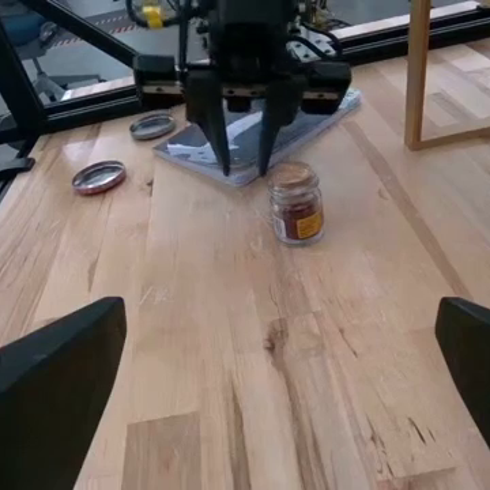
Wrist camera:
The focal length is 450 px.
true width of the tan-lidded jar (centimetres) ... 3.7
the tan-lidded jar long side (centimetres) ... 6.5
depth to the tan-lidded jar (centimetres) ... 33.0
